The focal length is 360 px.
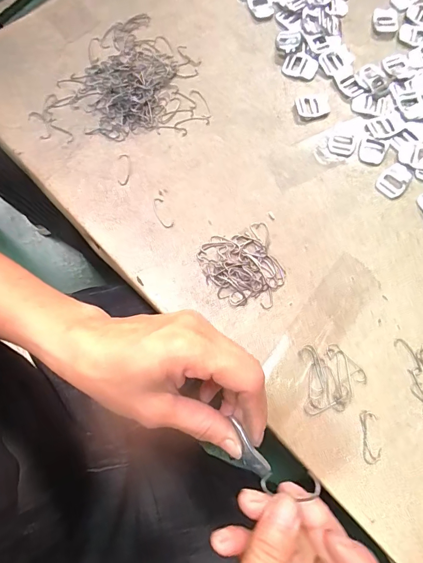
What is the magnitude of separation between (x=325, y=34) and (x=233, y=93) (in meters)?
0.14

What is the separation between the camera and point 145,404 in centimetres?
19.6

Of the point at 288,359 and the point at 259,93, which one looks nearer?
the point at 288,359

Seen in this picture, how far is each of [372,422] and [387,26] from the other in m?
0.47

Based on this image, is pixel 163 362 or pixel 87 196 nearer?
pixel 163 362

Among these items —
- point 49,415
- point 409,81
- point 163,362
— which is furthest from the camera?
point 409,81

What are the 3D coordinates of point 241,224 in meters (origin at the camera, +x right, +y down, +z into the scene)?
(0.031, -0.059, 0.373)

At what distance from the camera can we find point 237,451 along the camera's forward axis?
204 mm

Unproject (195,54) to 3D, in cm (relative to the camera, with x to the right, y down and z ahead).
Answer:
(-2.0, -27.7, 44.0)

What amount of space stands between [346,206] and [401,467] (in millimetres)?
251

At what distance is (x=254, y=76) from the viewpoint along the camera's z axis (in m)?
0.43

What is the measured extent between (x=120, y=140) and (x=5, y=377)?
27.0 cm

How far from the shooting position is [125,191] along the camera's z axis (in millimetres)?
388

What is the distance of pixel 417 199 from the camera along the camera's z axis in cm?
38.4

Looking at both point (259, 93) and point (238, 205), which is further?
point (259, 93)

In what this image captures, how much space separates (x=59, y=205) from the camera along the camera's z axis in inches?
15.46

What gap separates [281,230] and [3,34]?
42.9 cm

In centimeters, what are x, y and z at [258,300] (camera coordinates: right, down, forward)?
(4.6, 1.9, 35.5)

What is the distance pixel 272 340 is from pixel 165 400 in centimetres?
16.9

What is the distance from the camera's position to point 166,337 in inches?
7.57

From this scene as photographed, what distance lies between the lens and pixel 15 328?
0.22 m

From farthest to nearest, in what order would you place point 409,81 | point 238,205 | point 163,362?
point 409,81
point 238,205
point 163,362

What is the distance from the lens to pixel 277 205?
0.38 m
